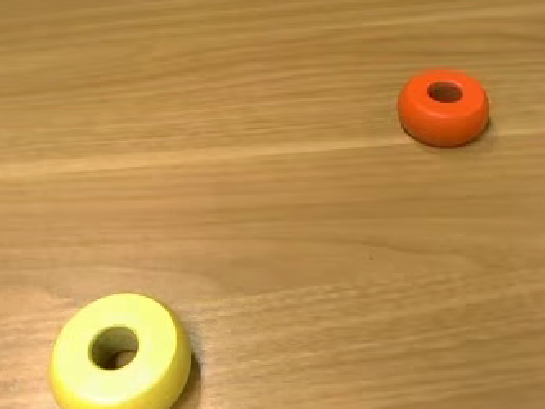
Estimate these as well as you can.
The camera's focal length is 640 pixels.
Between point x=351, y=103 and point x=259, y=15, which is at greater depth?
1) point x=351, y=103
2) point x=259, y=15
2
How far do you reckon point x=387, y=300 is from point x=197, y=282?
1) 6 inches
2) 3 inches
2
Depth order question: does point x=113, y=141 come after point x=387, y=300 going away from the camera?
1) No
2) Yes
2
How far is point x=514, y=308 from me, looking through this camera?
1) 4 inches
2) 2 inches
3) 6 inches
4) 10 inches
4
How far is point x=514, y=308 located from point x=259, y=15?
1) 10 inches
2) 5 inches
1
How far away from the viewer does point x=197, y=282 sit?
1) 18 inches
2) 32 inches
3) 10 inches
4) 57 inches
3
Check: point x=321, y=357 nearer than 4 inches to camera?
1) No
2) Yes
1
